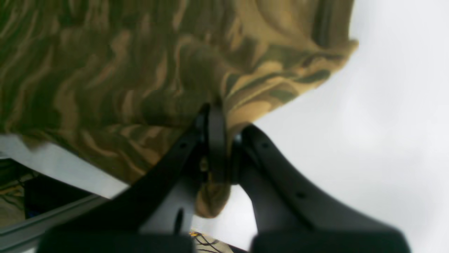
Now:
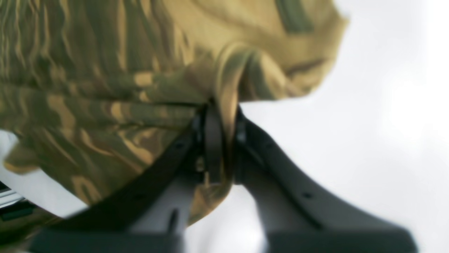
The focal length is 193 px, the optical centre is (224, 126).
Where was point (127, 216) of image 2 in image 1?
on the gripper
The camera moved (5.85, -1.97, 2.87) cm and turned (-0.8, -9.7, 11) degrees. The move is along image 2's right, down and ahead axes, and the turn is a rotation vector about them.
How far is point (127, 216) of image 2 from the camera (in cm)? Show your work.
Same point in image 1: it moves with the camera, so can't triangulate
Depth ≈ 5.0 cm
